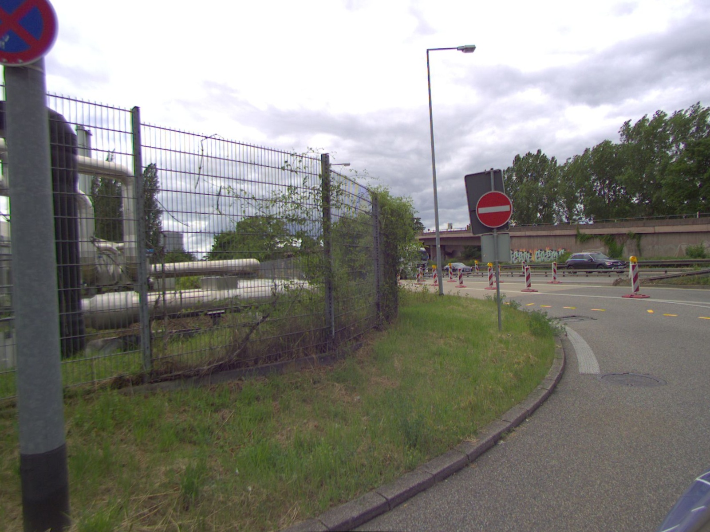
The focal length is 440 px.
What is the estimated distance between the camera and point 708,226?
38989mm

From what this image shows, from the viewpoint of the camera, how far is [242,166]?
4.95 m

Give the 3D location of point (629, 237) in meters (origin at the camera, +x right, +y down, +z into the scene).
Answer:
(29.44, -2.95, 47.20)

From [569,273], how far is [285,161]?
33.2m

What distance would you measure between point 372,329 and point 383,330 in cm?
76

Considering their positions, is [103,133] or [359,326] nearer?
[103,133]

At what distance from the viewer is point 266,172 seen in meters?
5.33

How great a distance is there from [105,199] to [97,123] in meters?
0.67

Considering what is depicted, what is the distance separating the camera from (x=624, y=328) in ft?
33.8

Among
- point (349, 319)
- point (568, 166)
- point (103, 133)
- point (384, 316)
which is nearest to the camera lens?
point (103, 133)

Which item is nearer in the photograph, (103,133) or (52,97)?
(52,97)

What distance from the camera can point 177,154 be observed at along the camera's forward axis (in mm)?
4477

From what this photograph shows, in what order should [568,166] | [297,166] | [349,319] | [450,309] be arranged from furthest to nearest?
[568,166] > [450,309] > [349,319] > [297,166]

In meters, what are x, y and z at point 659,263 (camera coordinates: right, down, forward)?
(21.88, -0.21, 31.63)

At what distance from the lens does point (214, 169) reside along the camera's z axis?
4688 millimetres

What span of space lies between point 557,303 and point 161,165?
50.6 ft

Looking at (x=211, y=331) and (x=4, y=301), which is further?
(x=4, y=301)

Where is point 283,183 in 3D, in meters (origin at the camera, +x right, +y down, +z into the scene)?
(-0.90, -1.00, 5.50)

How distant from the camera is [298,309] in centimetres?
585

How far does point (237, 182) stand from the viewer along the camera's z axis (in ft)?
16.4

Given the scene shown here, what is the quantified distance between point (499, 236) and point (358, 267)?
64094mm

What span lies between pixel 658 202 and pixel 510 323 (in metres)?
70.9

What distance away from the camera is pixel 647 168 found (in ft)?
208
